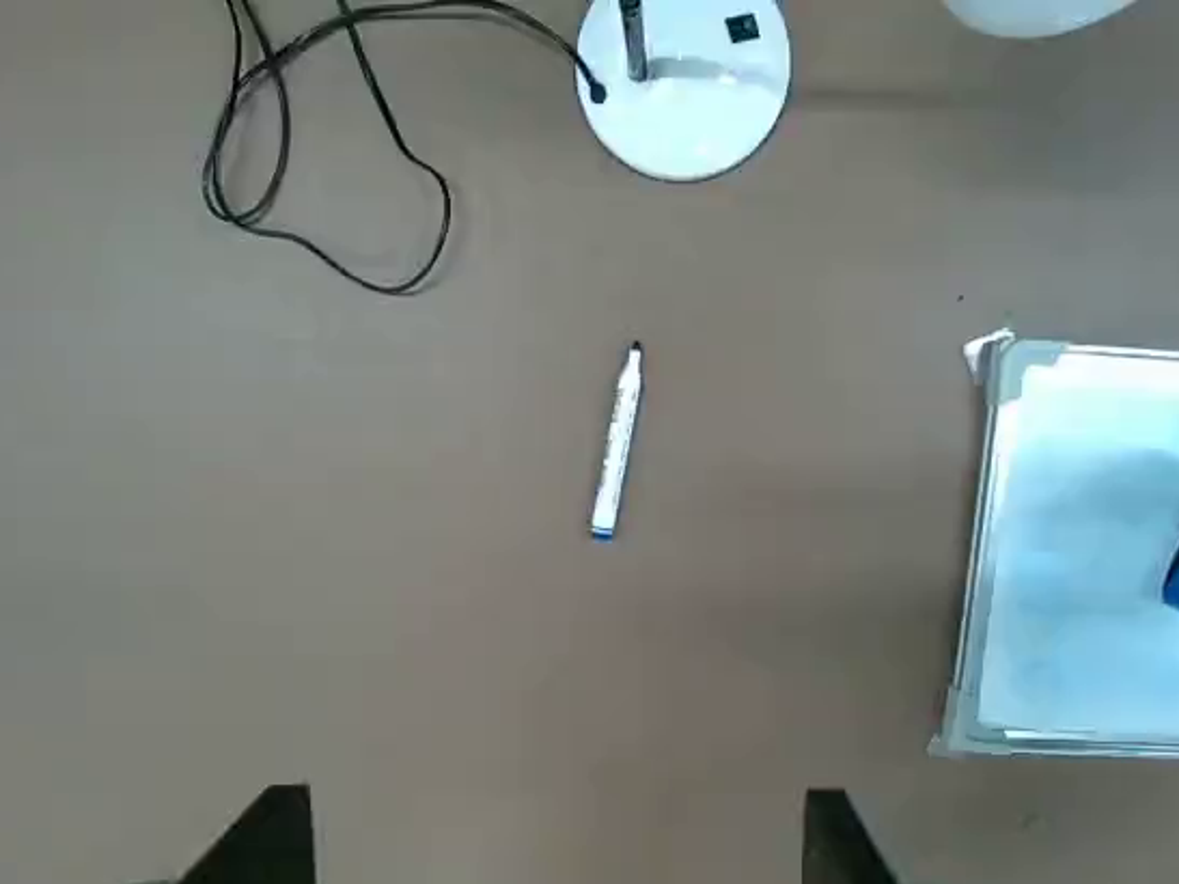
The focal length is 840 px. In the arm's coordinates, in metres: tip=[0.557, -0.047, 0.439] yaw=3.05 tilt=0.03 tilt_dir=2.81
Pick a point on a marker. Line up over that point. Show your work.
Marker: at (617, 436)
Spot straight below the gripper: (584, 517)
Error right in the picture ≈ 0.023 m
Error up in the picture ≈ 0.056 m
Picture right, in the arm's axes = (cos(yaw), sin(yaw)) = (cos(3.05), sin(3.05)) = (-0.996, 0.091)
Picture up, in the arm's axes = (-sin(yaw), cos(yaw)) = (-0.091, -0.996)
Move = error right × picture right + error up × picture up = 0.023 × (-0.996, 0.091) + 0.056 × (-0.091, -0.996) = (-0.028, -0.054) m
Target = tip + move = (0.557, -0.047) + (-0.028, -0.054) = (0.529, -0.101) m
Length of the move = √((-0.028)² + (-0.054)²) = 0.061 m
Lined up already (within 0.02 m)? 0.061 ≥ 0.02, so no
